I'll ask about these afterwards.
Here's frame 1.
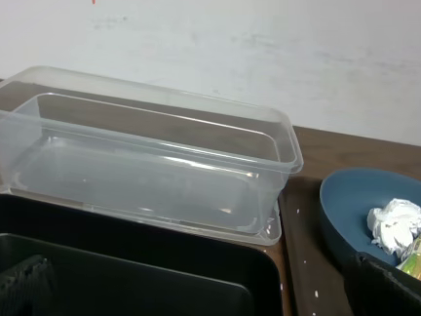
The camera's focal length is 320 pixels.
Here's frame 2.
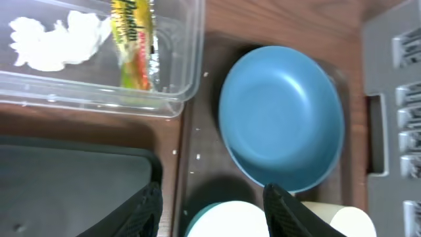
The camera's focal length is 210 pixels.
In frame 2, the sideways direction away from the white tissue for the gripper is right.
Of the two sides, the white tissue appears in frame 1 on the right.
